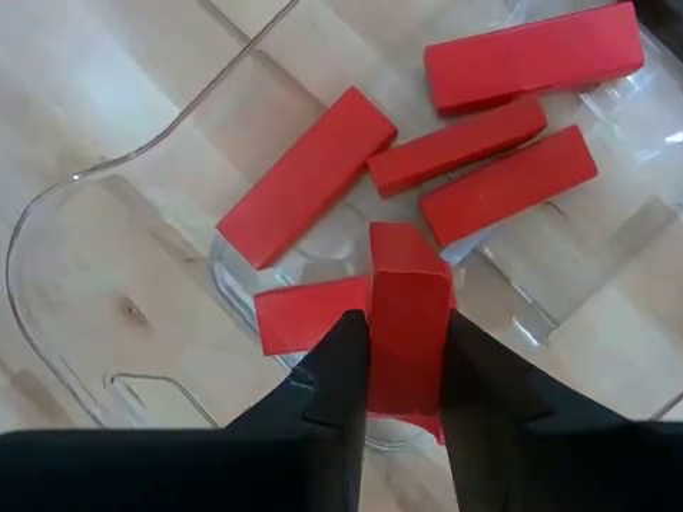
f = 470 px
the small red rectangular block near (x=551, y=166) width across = 24 mm.
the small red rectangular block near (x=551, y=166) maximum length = 76 mm.
